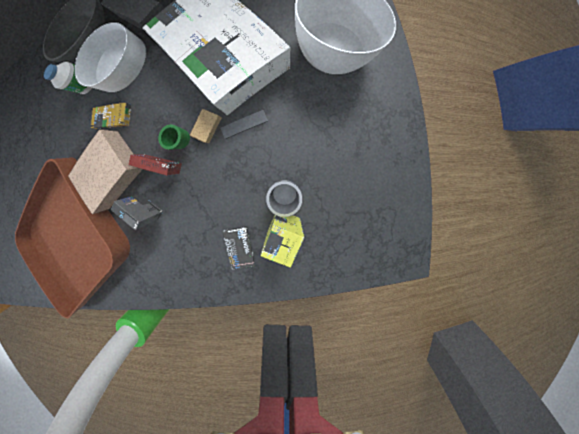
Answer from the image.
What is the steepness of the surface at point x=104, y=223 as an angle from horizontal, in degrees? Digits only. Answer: 90
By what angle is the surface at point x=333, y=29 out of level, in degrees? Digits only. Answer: 1
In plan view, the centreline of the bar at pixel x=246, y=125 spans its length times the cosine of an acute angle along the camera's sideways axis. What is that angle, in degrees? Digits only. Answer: 20
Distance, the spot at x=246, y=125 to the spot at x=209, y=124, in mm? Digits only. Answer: 62
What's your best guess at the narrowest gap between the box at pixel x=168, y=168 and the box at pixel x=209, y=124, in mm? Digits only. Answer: 54
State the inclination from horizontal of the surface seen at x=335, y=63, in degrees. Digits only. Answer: 86
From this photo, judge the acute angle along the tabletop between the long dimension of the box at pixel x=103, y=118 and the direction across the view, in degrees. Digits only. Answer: 7
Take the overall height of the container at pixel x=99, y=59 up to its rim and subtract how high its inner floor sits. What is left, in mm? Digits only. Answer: 66
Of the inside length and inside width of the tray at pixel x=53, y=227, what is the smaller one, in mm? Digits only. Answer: 280
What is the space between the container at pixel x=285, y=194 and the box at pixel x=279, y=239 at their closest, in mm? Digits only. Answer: 5
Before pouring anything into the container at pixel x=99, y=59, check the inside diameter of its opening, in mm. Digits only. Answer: 131
